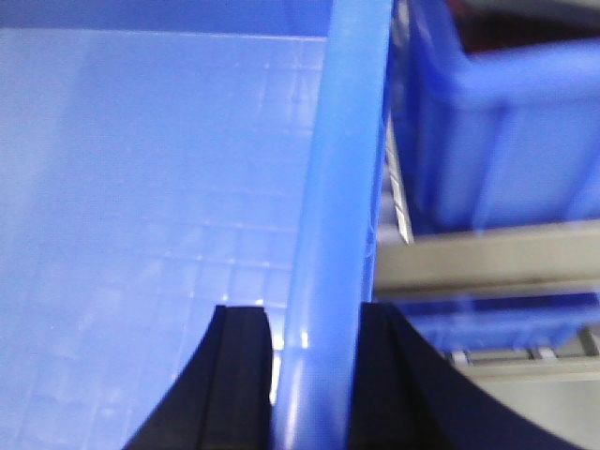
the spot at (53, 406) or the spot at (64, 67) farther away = The spot at (64, 67).
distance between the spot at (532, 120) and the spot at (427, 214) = 12.1 cm.
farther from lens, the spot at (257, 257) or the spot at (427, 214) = The spot at (427, 214).
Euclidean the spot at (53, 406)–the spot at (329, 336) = 21.4 cm.
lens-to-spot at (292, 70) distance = 30.1 cm.
